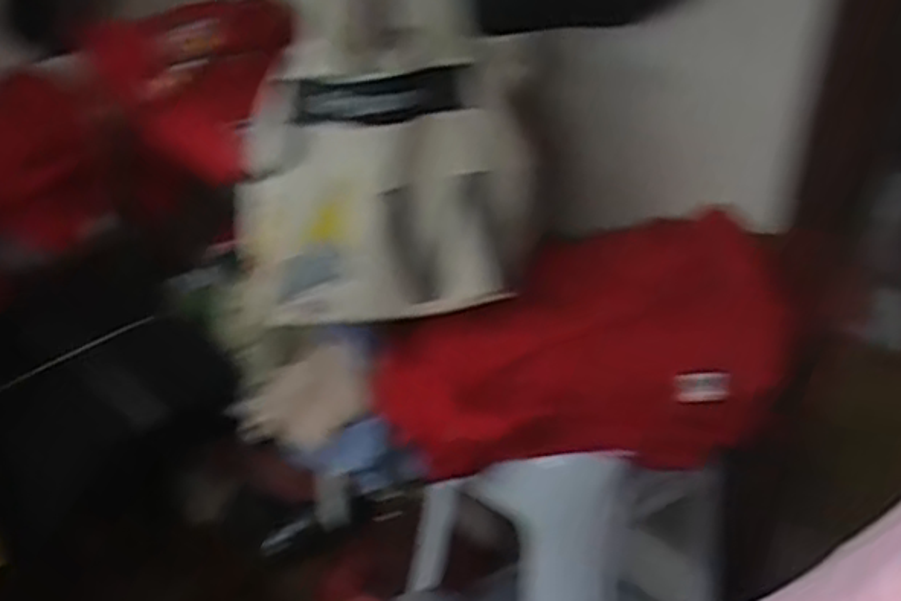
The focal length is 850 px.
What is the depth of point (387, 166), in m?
0.907
